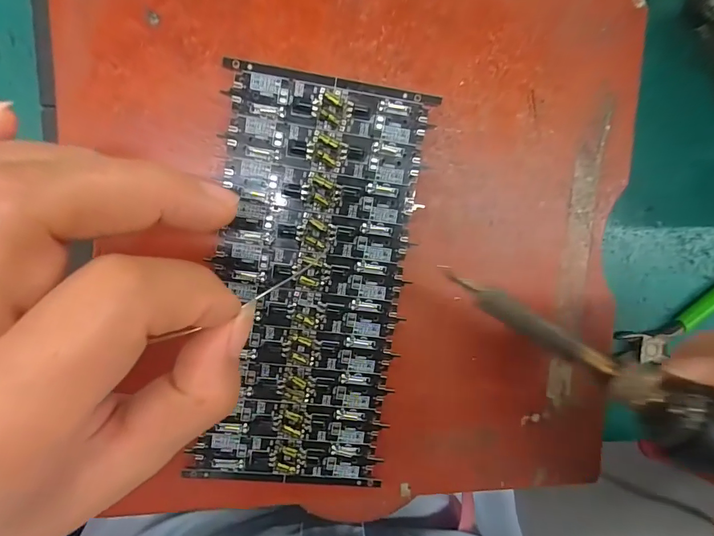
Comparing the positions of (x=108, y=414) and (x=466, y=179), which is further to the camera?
(x=466, y=179)

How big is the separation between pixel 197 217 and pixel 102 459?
0.069m

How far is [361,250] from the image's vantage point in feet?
0.543

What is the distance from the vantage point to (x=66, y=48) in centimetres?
14.6

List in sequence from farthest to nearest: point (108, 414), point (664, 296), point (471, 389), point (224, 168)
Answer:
point (664, 296) → point (471, 389) → point (224, 168) → point (108, 414)

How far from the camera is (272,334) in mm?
166

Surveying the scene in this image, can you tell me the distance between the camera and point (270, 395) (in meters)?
0.169

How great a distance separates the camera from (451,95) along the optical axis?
16.5cm

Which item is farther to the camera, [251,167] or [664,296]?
[664,296]

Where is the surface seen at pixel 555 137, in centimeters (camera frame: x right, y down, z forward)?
(8.4, -5.5, 17.2)

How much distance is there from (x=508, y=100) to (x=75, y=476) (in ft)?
0.630

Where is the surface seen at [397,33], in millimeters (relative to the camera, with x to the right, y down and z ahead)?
(16, -91, 159)

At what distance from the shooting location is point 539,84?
0.168 m

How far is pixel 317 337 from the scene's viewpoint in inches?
6.60

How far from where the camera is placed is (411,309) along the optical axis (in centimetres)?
17.2

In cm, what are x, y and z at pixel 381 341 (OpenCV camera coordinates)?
(1.0, 3.1, 17.1)

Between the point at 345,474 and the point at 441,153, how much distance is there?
14.2cm

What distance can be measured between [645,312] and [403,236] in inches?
6.32

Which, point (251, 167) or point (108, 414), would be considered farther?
point (251, 167)

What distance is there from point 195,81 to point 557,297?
6.81 inches

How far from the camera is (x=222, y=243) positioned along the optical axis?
158 mm

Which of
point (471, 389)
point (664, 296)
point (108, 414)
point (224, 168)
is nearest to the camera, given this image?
point (108, 414)

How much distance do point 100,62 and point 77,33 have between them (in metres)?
0.012
